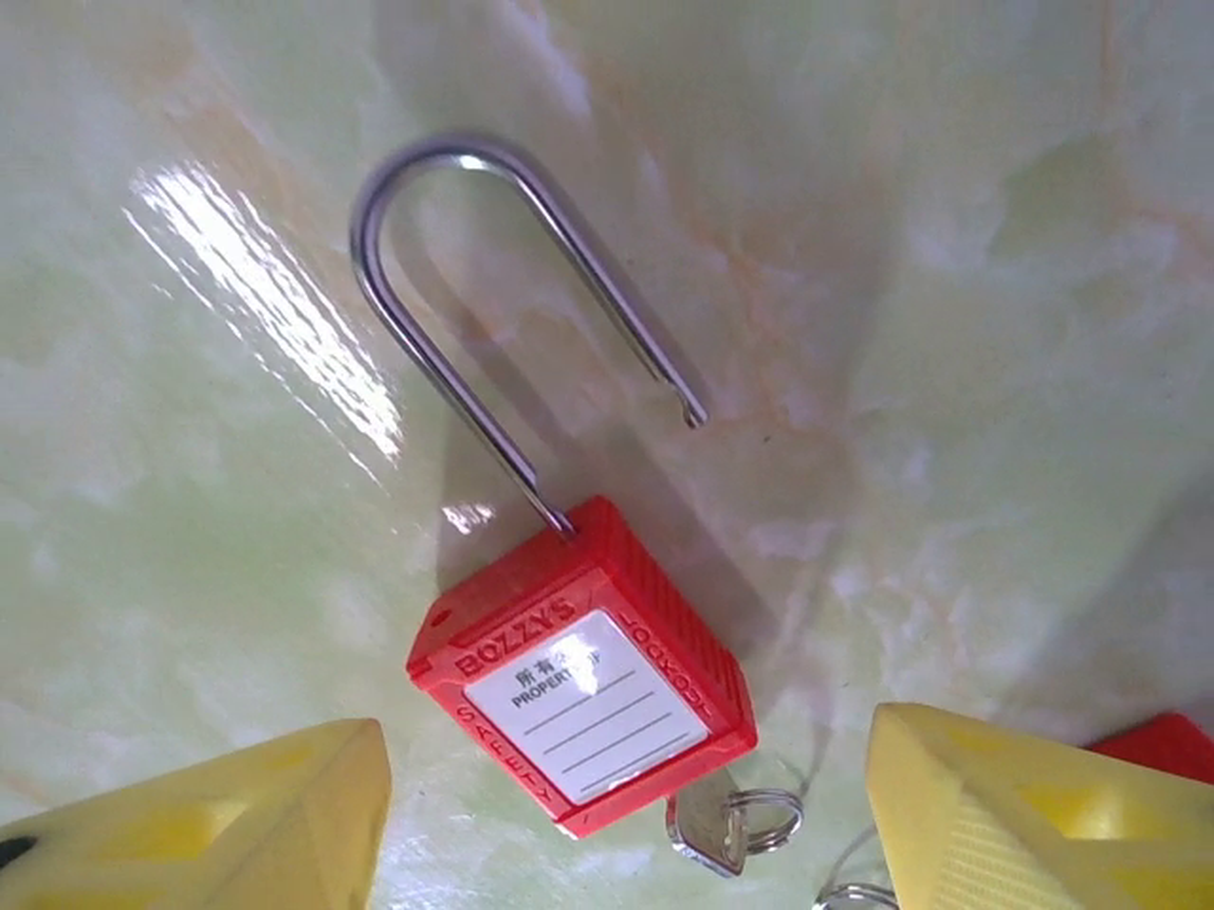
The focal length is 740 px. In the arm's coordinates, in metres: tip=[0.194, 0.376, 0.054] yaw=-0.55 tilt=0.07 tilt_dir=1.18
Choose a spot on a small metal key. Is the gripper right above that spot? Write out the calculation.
Small metal key: at (706, 829)
Spot straight below the gripper: (625, 645)
Offset right in the picture ≈ 0.016 m
Offset up in the picture ≈ -0.058 m
Picture right, in the arm's axes = (cos(yaw), sin(yaw)) = (cos(-0.55), sin(-0.55)) = (0.853, -0.523)
Picture up, in the arm's axes = (-sin(yaw), cos(yaw)) = (0.523, 0.853)
Move = offset right · picture right + offset up · picture up = 0.016 · (0.853, -0.523) + (-0.058) · (0.523, 0.853) = (-0.017, -0.058) m
New position = tip + move = (0.194, 0.376) + (-0.017, -0.058) = (0.177, 0.318) m
Distance to move = √((-0.017)² + (-0.058)²) = 0.060 m
Lined up (within 0.02 m)? 0.060 ≥ 0.02, so no
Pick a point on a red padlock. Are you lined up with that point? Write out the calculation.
Red padlock: at (579, 692)
Spot straight below the gripper: (625, 645)
Offset right in the picture ≈ -0.007 m
Offset up in the picture ≈ -0.009 m
Picture right, in the arm's axes = (cos(yaw), sin(yaw)) = (cos(-0.55), sin(-0.55)) = (0.853, -0.523)
Picture up, in the arm's axes = (-sin(yaw), cos(yaw)) = (0.523, 0.853)
Move = offset right · picture right + offset up · picture up = -0.007 · (0.853, -0.523) + (-0.009) · (0.523, 0.853) = (-0.011, -0.004) m
New position = tip + move = (0.194, 0.376) + (-0.011, -0.004) = (0.183, 0.372) m
Distance to move = √((-0.011)² + (-0.004)²) = 0.012 m
Lined up (within 0.02 m)? 0.012 < 0.02, so yes
